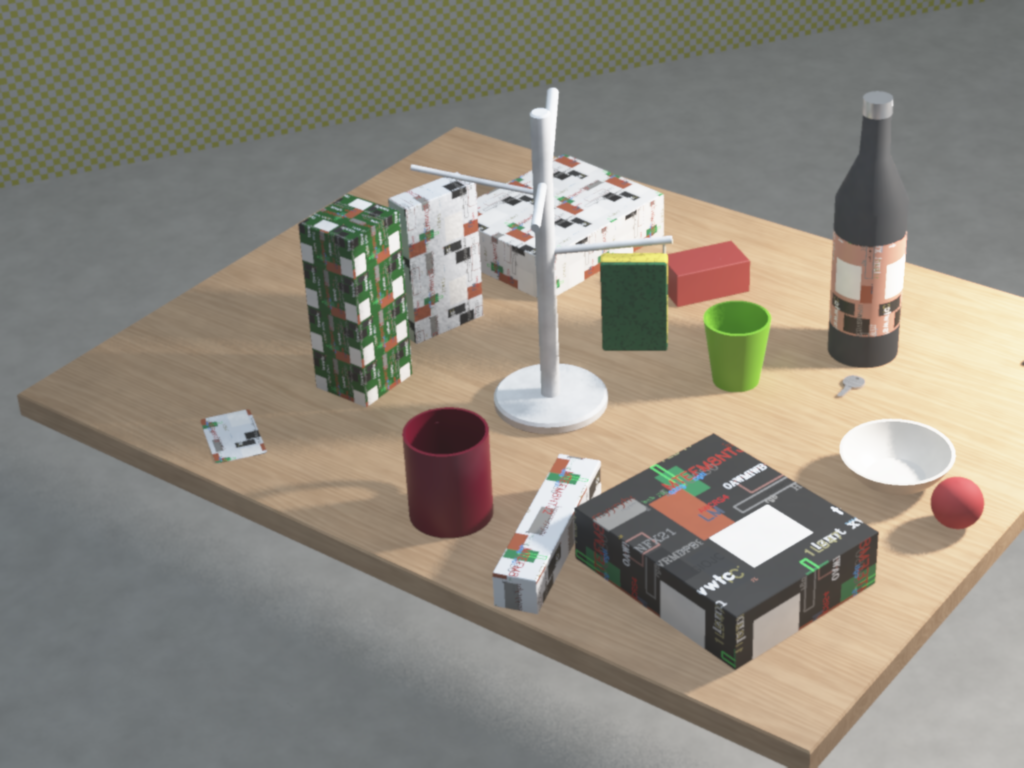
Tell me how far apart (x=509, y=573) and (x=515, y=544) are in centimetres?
4.3

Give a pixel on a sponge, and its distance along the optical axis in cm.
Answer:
(634, 301), 206.8 cm

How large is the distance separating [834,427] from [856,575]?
10.82 inches

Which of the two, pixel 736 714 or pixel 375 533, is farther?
pixel 375 533

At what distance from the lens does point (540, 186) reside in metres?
2.010

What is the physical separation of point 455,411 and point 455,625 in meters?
1.205

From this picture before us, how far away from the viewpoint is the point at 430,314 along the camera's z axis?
2.275m

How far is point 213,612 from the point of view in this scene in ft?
10.507

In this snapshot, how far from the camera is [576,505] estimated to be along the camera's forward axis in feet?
6.412

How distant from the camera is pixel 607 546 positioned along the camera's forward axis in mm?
1895

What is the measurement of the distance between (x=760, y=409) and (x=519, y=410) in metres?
0.252

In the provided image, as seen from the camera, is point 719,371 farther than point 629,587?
Yes

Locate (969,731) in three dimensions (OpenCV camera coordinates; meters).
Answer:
(0.649, 0.493, 2.910)

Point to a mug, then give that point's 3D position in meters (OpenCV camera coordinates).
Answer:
(448,472), at (-0.060, 0.084, 1.940)

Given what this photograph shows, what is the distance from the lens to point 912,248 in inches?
159.83

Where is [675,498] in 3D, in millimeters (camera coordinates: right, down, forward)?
(153, 107, 1920)

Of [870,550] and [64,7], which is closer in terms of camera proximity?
[870,550]

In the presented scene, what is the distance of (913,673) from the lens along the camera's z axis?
3.017m

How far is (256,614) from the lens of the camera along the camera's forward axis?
3.194 m
